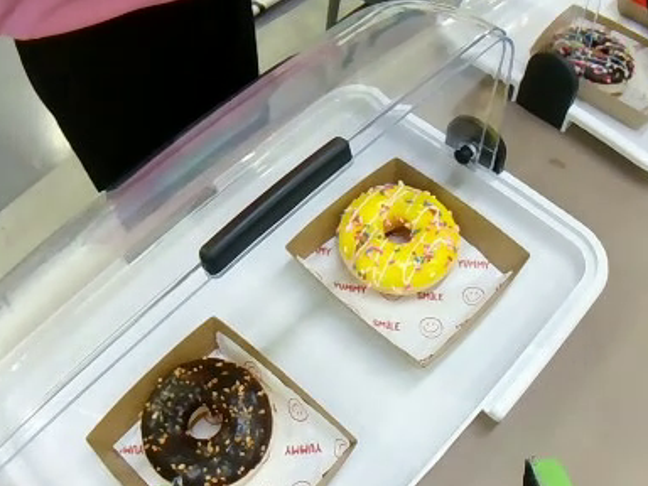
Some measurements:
Operator: With the gripper at the image centre, which of its sides is less likely to bump the chocolate donut @ [213, 383], left or right?
1. left
2. right
Robot: 2.
Operator: If this photo were rotated a quarter turn clockwise, which part would the chocolate donut @ [213, 383] end up in, bottom or top?
1. top
2. bottom
Robot: 1.
